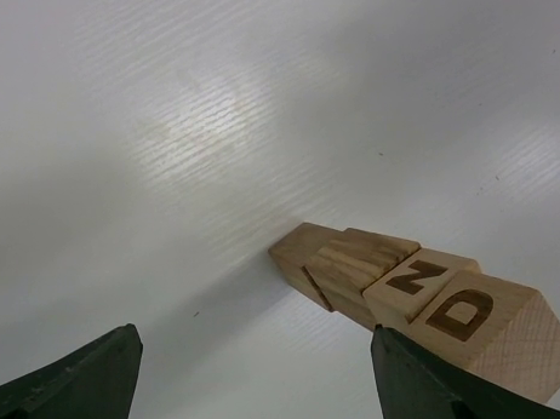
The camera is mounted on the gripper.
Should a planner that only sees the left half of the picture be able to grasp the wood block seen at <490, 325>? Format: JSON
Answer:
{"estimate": "no"}
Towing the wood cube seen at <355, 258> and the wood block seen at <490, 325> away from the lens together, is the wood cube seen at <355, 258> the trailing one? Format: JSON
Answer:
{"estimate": "no"}
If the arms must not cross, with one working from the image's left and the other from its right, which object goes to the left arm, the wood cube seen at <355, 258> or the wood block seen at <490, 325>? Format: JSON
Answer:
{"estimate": "the wood cube"}
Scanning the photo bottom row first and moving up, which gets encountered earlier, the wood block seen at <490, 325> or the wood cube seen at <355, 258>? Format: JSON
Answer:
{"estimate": "the wood block"}
